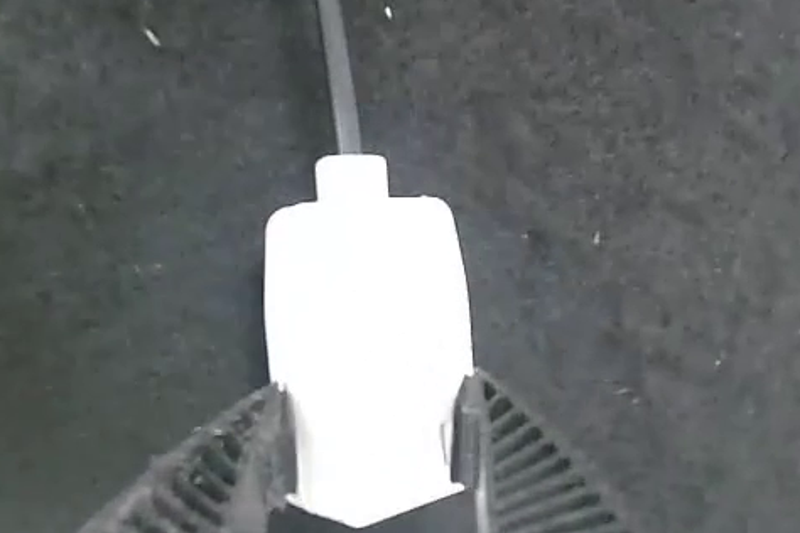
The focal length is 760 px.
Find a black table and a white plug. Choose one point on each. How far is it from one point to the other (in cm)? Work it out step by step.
Black table: pixel (708, 167), depth ≈ 14.9 cm
White plug: pixel (367, 321), depth ≈ 11.7 cm
Offset in the image plane ≈ 7.3 cm
Depth offset = 14.9 - 11.7 = 3.2 cm
Total distance = sqrt(offset in the image plane^2 + depth offset^2) = sqrt(7.3^2 + 3.2^2) = 8.0 cm
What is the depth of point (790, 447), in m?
0.155
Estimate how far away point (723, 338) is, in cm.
15.2
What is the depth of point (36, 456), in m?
0.131
